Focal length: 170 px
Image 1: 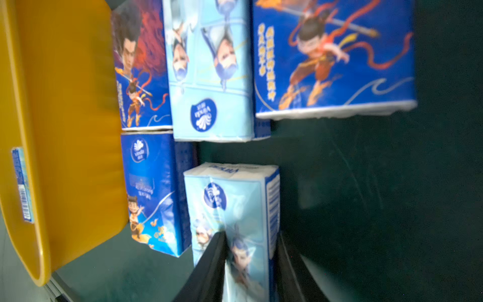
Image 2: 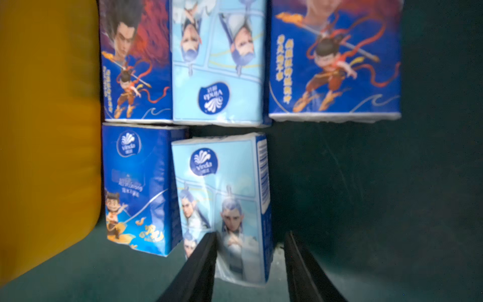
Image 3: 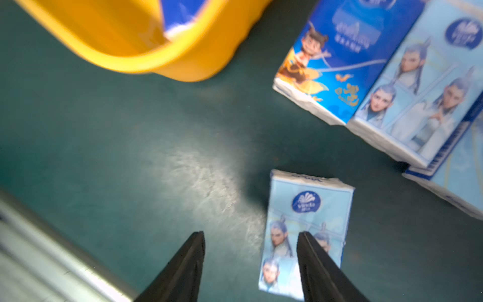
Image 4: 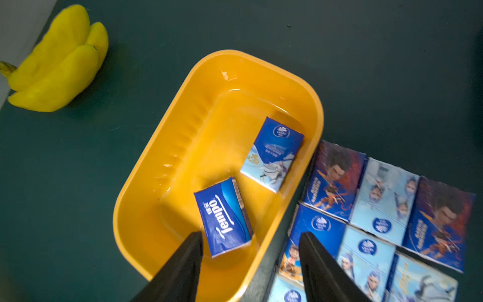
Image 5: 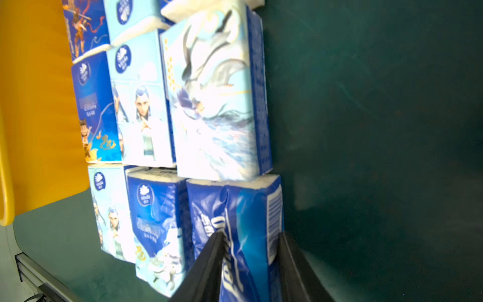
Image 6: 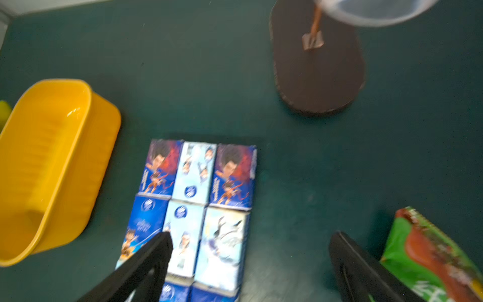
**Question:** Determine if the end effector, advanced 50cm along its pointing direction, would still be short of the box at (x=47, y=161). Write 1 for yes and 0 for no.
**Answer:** 0

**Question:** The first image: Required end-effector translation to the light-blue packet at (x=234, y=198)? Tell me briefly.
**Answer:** Estimate: 0.5cm to the left, 3.0cm up and 0.2cm forward.

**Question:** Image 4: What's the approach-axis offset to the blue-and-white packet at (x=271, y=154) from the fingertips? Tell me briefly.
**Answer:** Roughly 12.2cm ahead of the tips.

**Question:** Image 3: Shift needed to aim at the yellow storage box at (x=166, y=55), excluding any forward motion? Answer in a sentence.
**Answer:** Move the gripper 3.6cm to the left and 8.9cm up.

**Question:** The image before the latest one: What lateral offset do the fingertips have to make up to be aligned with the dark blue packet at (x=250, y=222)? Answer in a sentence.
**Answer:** It comes to 0.3cm to the right.

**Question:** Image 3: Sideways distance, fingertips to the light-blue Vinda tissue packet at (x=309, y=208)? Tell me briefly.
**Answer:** Maybe 4.2cm to the right.

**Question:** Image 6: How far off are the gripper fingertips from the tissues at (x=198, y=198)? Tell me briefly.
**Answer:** My estimate: 14.5cm.

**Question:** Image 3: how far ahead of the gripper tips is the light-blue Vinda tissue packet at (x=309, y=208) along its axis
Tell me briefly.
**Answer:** Roughly 1.9cm ahead of the tips.

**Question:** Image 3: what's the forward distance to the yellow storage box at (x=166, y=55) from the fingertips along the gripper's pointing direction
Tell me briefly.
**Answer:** Estimated 2.3cm.

